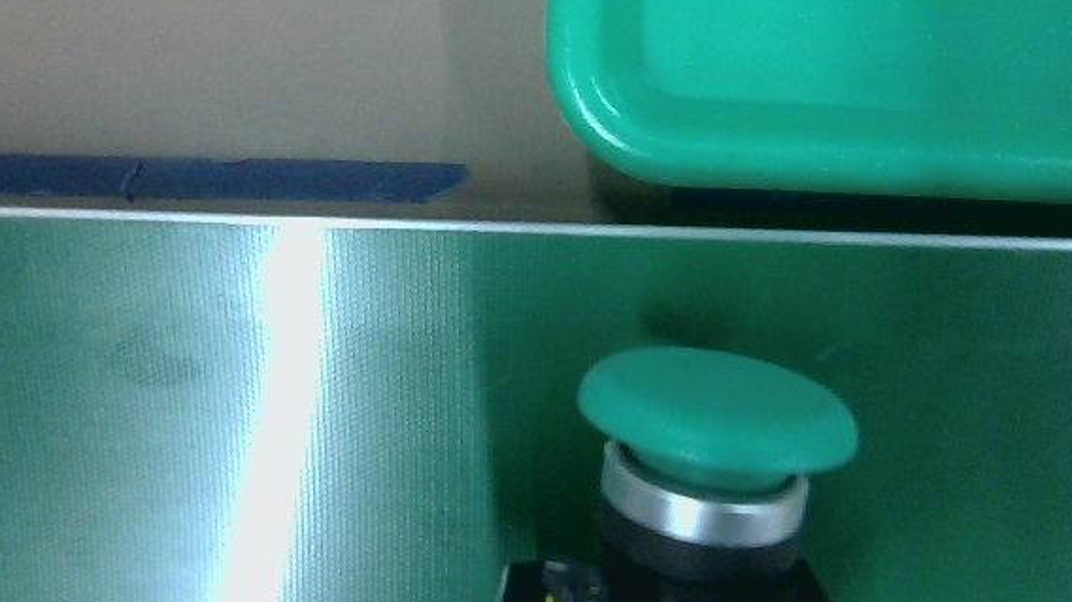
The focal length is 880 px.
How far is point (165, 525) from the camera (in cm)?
15.3
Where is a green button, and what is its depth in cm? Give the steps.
Position in the image: (714, 419)
Edge pixels: (579, 401), (856, 441)
Size in the image = √((856 - 579)² + (441 - 401)²) = 280 px
True size ≈ 4.2 cm
Depth = focal length · true size / size in the image = 880 · 4.2 / 280 = 13.2 cm
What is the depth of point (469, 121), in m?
0.212
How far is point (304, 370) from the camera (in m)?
0.150
